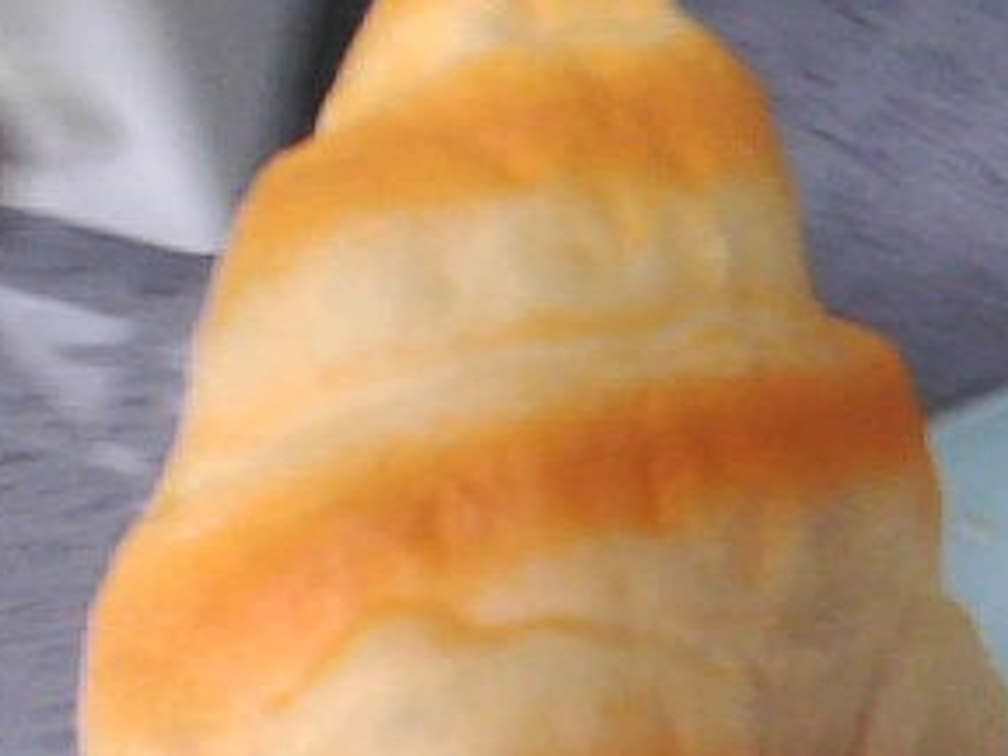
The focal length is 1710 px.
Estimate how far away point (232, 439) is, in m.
0.11
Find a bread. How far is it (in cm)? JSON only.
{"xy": [537, 565], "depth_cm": 10.1}
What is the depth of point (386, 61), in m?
0.12
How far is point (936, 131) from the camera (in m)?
0.32
